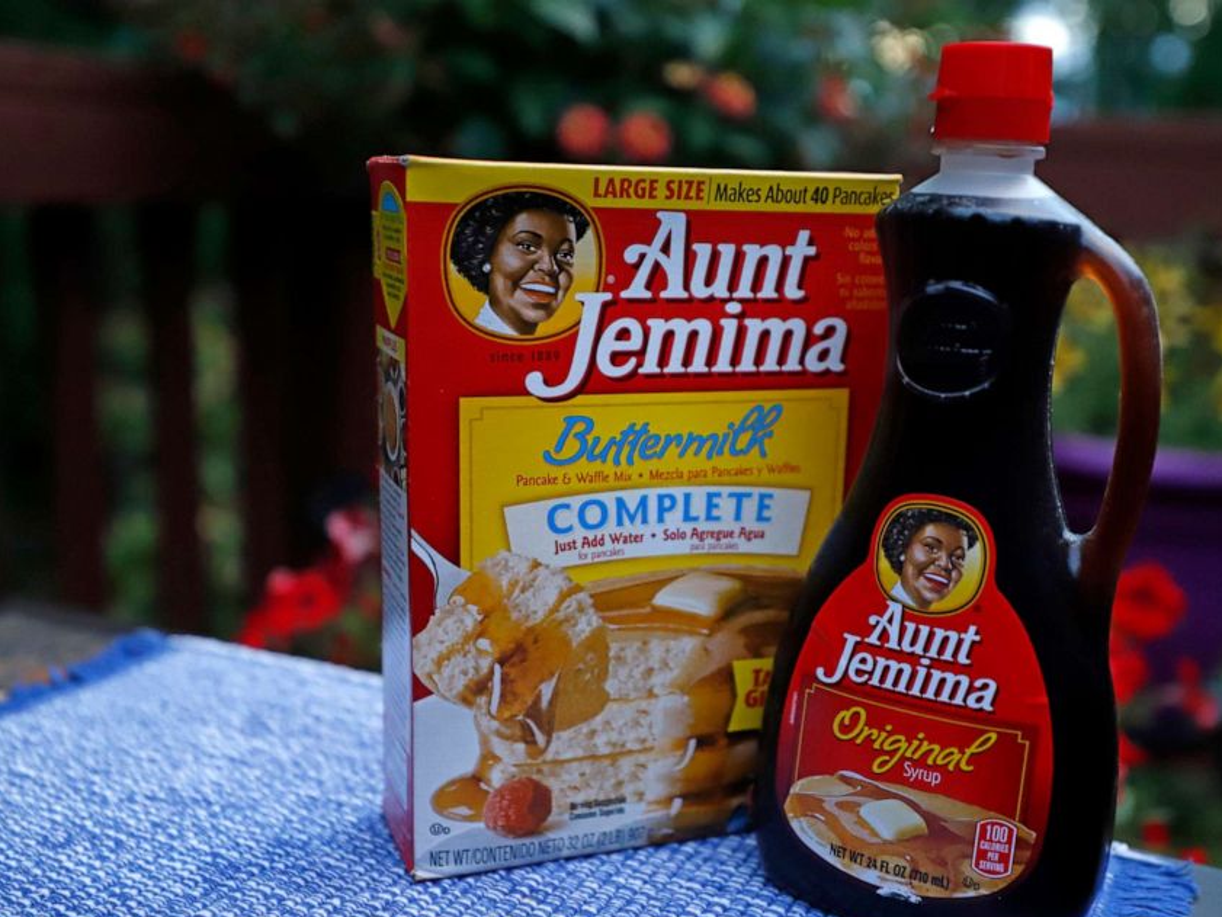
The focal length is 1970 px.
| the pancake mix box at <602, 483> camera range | 60.6 cm |
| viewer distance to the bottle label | 57.2 cm |
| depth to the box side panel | 60.2 cm |
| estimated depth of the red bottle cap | 55.2 cm |
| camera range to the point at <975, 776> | 56.8 cm |
